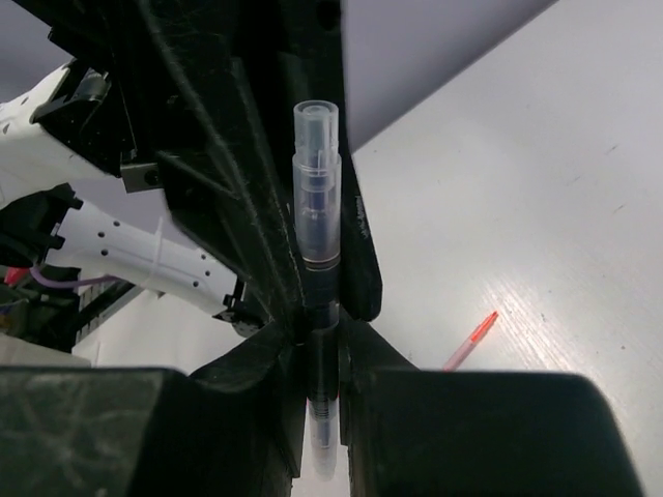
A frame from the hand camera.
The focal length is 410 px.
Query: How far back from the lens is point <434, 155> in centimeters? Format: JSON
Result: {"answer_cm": 64.4}
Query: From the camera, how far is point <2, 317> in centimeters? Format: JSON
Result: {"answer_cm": 186.0}
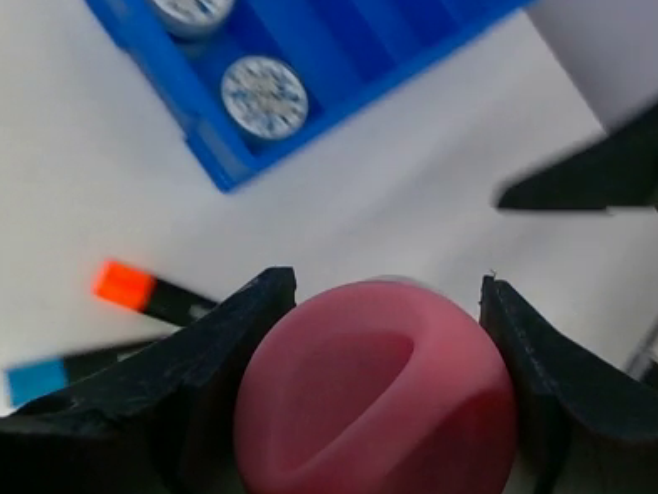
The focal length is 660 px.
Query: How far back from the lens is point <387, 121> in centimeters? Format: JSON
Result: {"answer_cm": 59.5}
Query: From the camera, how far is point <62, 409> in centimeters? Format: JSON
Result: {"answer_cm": 7.5}
